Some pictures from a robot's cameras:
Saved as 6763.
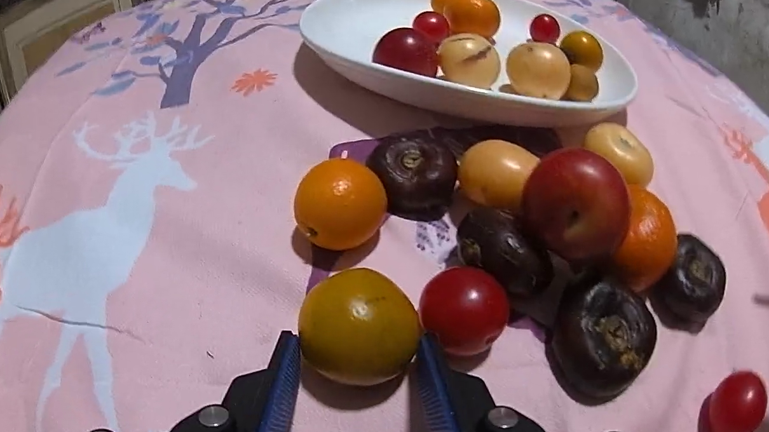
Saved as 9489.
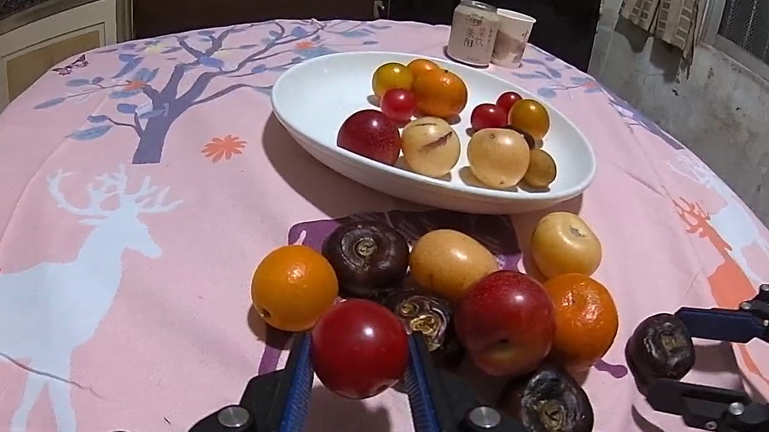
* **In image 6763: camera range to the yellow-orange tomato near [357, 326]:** 10.5 cm.
